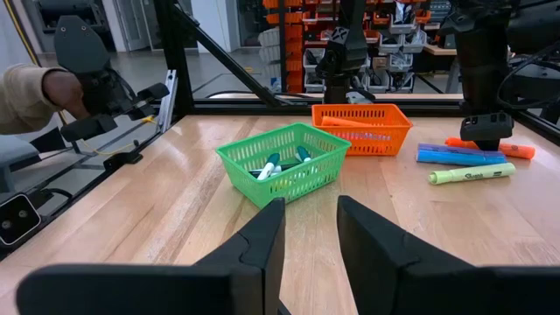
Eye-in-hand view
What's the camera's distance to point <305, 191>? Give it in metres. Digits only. 0.368
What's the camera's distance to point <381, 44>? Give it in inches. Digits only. 78.1
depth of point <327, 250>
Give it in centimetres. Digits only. 28.6
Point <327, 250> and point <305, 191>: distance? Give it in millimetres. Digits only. 98
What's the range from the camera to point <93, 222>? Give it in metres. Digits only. 0.342
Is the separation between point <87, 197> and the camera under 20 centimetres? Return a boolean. false
